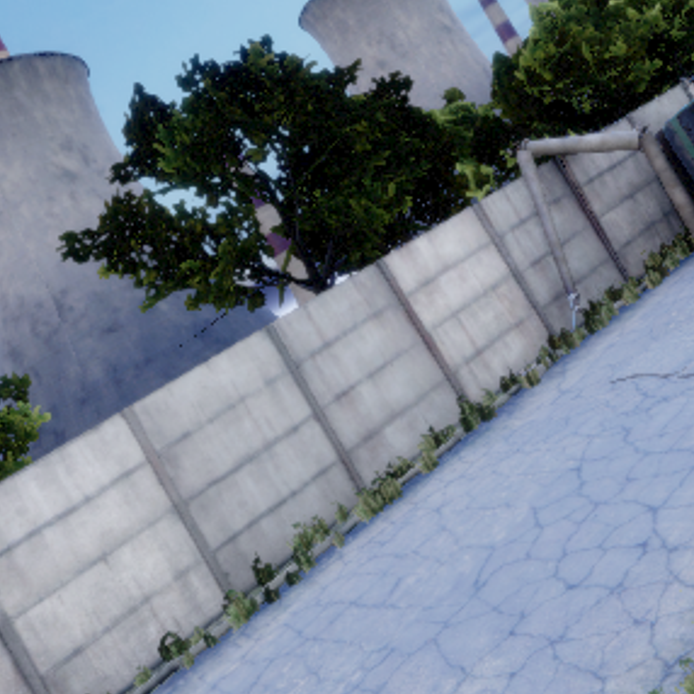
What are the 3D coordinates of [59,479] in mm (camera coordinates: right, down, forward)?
(-4484, 1949, 13235)

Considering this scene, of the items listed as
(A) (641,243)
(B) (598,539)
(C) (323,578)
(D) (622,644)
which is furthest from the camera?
(A) (641,243)

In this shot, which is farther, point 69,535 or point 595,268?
point 595,268

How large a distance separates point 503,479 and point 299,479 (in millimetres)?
4268

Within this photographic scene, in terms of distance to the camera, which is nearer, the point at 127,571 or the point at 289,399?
the point at 127,571

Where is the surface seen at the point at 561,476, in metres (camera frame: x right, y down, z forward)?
(2.94, 1.68, 10.75)

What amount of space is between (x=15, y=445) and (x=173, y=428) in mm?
4119

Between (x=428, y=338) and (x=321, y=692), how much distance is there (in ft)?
27.2

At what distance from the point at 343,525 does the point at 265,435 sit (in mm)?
2106

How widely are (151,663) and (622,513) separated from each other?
8.17 meters

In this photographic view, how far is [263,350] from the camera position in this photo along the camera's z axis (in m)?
14.9

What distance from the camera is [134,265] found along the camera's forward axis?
18.0m

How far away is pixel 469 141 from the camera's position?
24180mm

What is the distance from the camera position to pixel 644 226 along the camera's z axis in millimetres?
19351

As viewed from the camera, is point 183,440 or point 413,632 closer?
point 413,632

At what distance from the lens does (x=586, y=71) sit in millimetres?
22547

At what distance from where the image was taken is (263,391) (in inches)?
581

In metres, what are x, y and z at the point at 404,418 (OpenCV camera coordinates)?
(1.19, 1.31, 15.88)

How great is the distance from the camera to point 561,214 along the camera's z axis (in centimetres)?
1836

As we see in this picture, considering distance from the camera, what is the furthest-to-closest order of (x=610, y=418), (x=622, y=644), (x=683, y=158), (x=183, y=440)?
(x=683, y=158) → (x=183, y=440) → (x=610, y=418) → (x=622, y=644)

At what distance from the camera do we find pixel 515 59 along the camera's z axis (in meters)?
22.4

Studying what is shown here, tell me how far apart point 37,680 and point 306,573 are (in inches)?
161

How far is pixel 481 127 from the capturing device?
82.9ft
